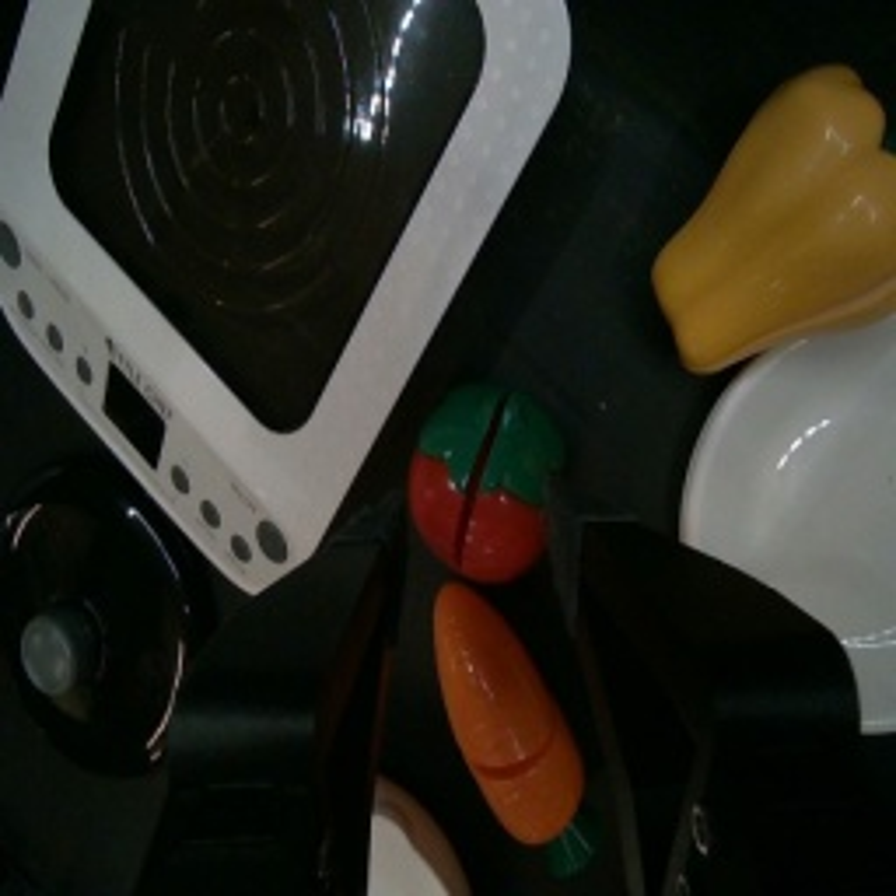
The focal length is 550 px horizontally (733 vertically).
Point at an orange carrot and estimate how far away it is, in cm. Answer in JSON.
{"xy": [498, 719], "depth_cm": 18.0}
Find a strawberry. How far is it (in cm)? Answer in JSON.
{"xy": [484, 484], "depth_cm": 16.6}
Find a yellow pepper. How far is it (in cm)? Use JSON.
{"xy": [778, 218], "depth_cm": 14.1}
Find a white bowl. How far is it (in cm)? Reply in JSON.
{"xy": [824, 474], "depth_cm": 17.8}
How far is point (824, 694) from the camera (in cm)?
7.1
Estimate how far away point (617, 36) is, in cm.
18.0
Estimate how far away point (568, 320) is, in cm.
19.4
